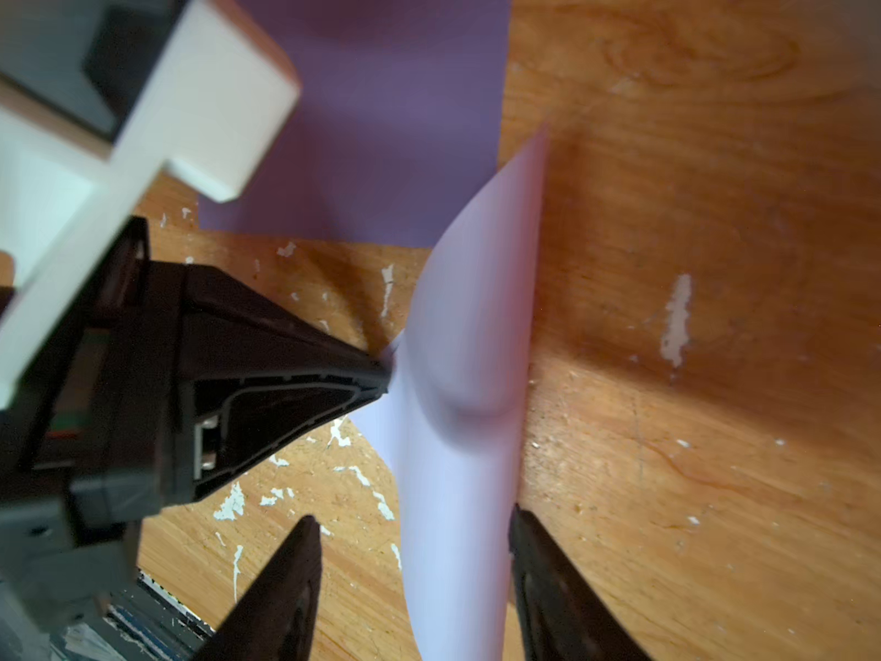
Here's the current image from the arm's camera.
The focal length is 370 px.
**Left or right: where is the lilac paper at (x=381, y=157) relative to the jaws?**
Left, as far as I can tell.

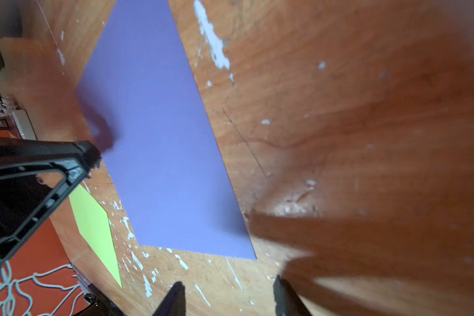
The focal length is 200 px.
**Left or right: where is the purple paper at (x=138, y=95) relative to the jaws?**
Left, as far as I can tell.

